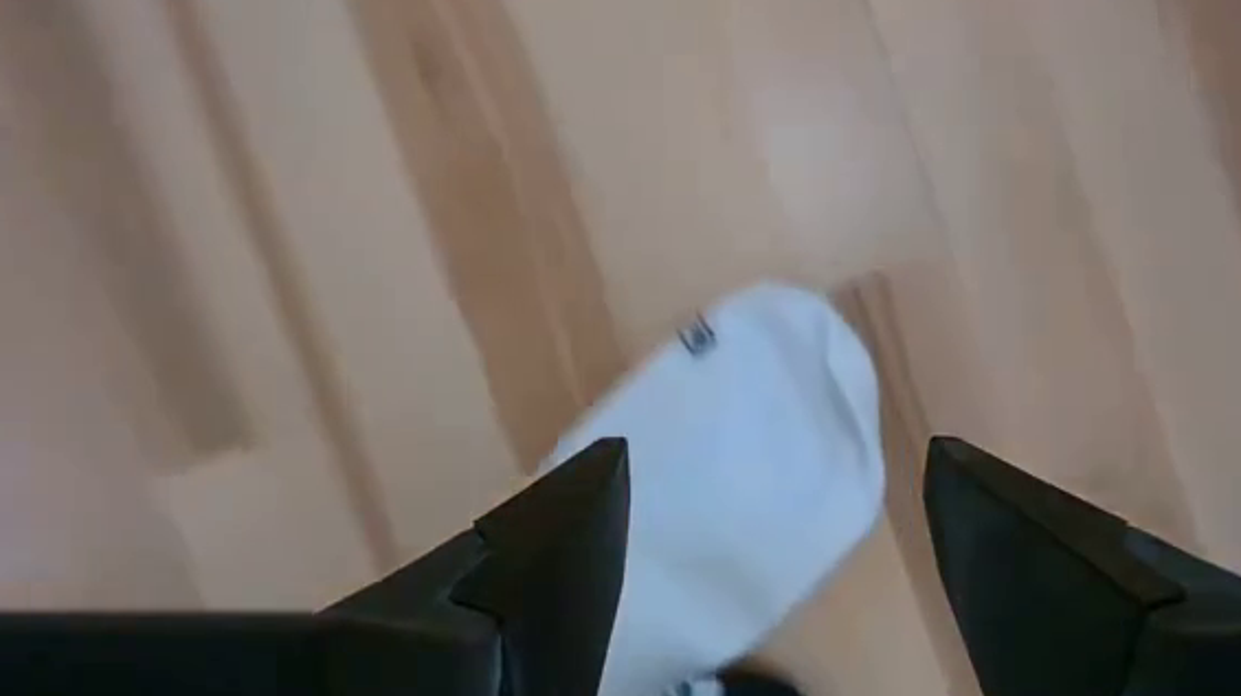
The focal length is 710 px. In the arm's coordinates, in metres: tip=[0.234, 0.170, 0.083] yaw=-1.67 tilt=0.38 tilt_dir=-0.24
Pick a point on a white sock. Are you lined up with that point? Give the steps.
White sock: at (732, 477)
Where the gripper would land: (724, 422)
Gap right in the picture ≈ 0.001 m
Gap up in the picture ≈ -0.015 m
Picture right, in the arm's axes = (cos(yaw), sin(yaw)) = (cos(-1.67), sin(-1.67)) = (-0.099, -0.995)
Picture up, in the arm's axes = (-sin(yaw), cos(yaw)) = (0.995, -0.099)
Move = gap right * picture right + gap up * picture up = 0.001 * (-0.099, -0.995) + (-0.015) * (0.995, -0.099) = (-0.015, 0.000) m
Target = tip + move = (0.234, 0.170) + (-0.015, 0.000) = (0.219, 0.170) m
Length of the move = sqrt((-0.015)^2 + 0.000^2) = 0.015 m
Lined up (within 0.02 m)? 0.015 < 0.02, so yes
